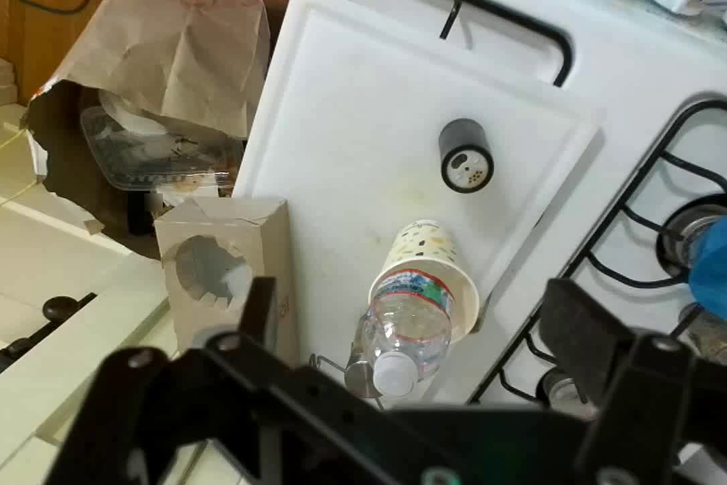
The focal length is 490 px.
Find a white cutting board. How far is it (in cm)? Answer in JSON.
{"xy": [372, 83], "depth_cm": 44.3}
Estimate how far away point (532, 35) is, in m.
0.45
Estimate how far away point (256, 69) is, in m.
0.76
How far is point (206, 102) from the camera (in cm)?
64.7
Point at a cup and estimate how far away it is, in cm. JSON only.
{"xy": [423, 251], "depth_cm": 39.9}
